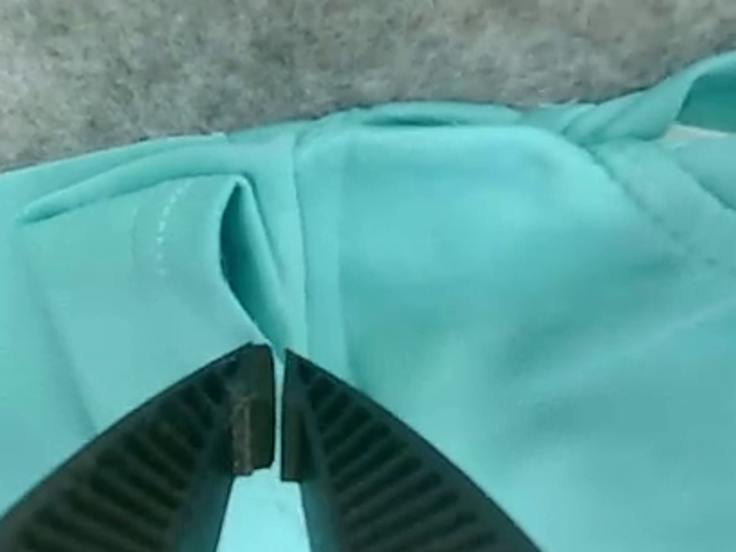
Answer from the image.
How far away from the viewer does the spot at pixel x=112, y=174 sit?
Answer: Roughly 13.7 cm
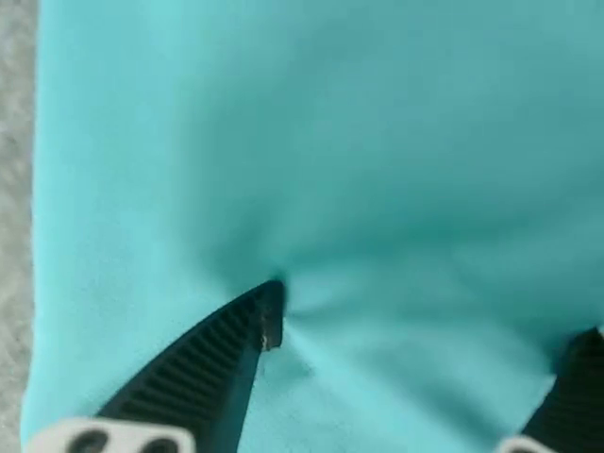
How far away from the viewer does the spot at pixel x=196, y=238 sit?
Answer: Roughly 12.5 cm
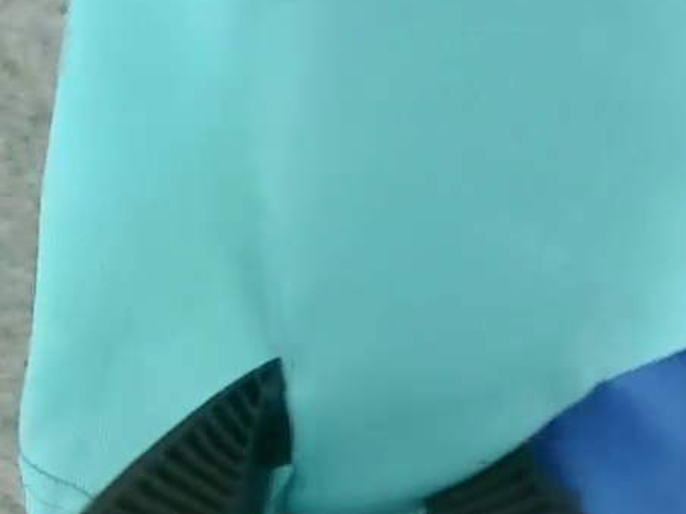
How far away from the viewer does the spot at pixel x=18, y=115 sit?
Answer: Roughly 18.4 cm
